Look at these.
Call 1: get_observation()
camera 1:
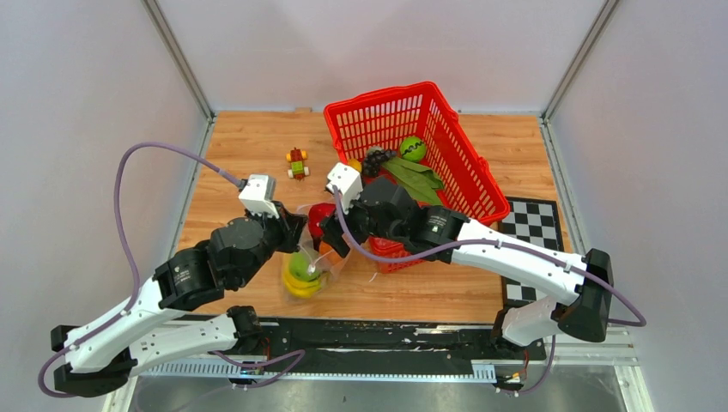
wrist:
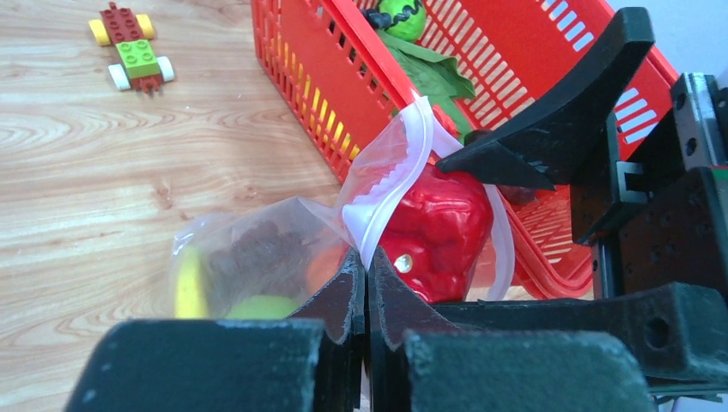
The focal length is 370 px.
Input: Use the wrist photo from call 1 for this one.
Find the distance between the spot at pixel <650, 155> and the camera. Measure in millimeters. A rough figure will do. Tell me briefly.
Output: Around 156 mm.
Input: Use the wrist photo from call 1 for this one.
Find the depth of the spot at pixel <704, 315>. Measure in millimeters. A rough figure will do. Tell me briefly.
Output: Maybe 88 mm.
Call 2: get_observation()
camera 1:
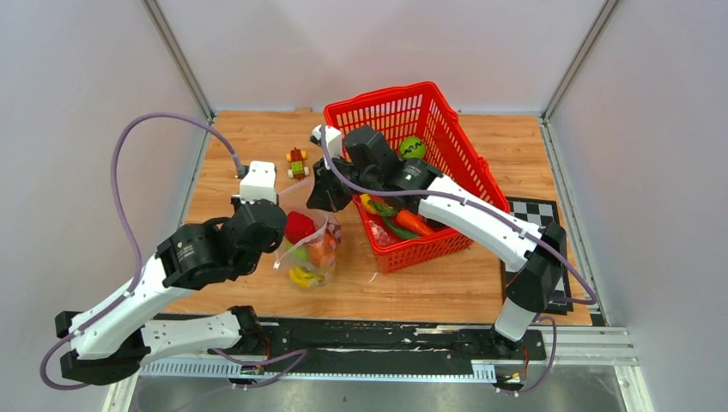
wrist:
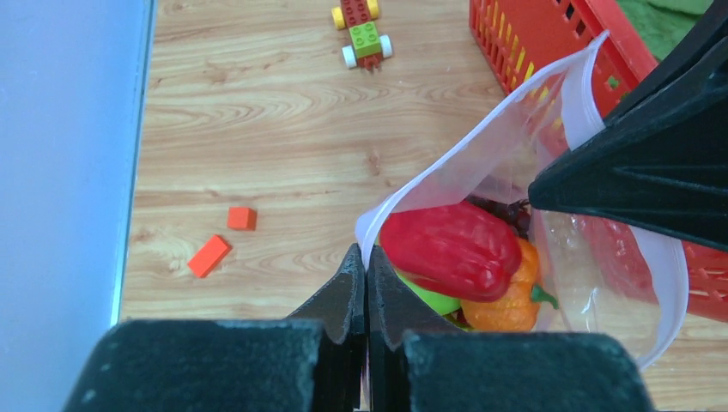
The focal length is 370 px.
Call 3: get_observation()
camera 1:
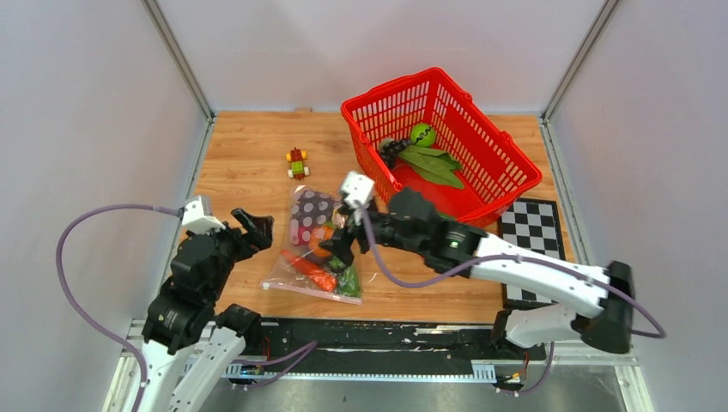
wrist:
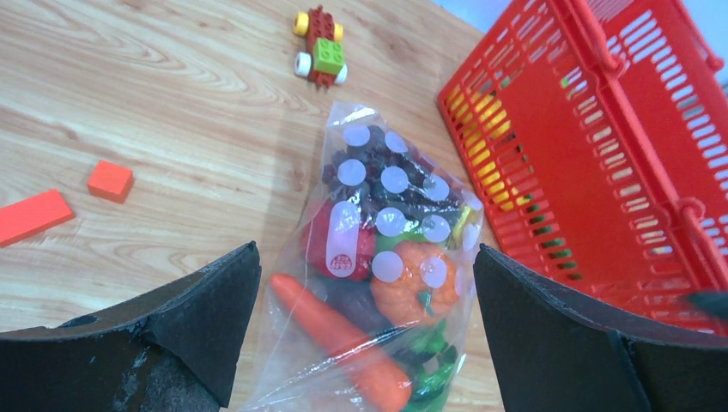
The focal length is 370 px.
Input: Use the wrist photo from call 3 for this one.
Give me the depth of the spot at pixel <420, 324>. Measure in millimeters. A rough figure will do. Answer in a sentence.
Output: That's 316 mm.
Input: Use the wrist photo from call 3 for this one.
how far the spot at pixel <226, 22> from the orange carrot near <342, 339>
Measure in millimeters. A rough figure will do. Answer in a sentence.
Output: They're about 385 mm apart.
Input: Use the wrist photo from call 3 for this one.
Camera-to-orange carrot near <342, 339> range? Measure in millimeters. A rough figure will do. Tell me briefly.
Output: Looks like 325 mm.
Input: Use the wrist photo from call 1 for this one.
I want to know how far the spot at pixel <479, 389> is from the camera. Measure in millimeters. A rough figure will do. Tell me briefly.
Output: Roughly 31 mm.
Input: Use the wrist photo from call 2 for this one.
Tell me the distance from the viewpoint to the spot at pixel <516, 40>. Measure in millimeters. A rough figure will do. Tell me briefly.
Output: 364 mm from the camera.
